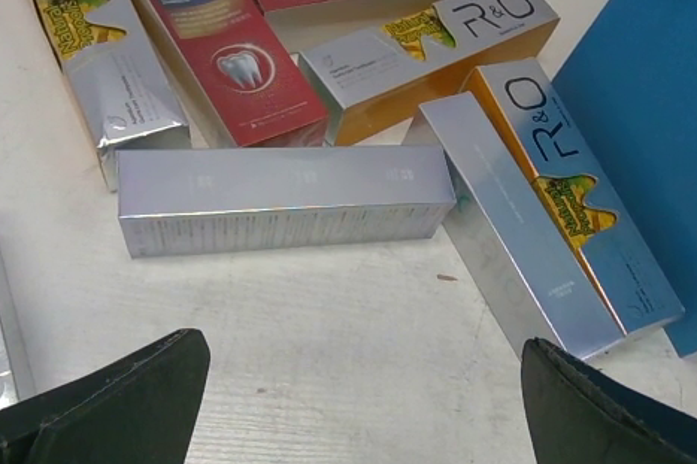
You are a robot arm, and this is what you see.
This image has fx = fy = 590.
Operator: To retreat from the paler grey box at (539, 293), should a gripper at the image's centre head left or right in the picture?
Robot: left
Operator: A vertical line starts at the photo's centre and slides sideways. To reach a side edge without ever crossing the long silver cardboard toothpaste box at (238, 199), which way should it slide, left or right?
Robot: right
